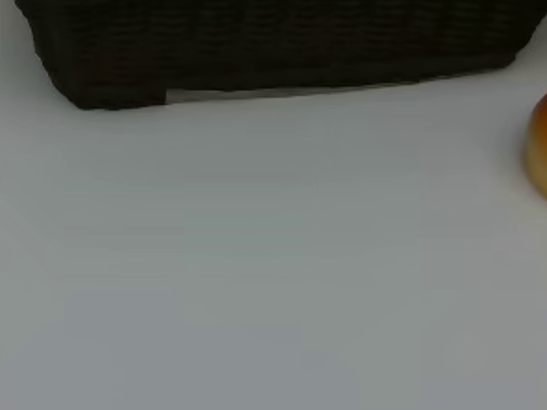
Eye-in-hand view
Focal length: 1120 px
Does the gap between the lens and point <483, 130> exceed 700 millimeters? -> Nope.
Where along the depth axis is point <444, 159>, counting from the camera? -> Roughly 542 millimeters.
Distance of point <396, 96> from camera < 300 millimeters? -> Nope.
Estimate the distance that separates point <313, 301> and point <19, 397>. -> Roughly 129 millimeters.
